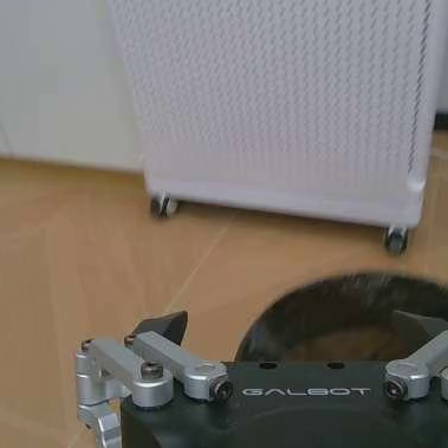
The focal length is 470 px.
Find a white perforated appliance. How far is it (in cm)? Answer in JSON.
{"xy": [280, 45], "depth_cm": 71.9}
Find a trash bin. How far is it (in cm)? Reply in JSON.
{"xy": [338, 317], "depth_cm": 45.8}
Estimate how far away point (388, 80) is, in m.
0.694
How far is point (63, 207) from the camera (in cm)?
108.0
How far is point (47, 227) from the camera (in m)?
1.016
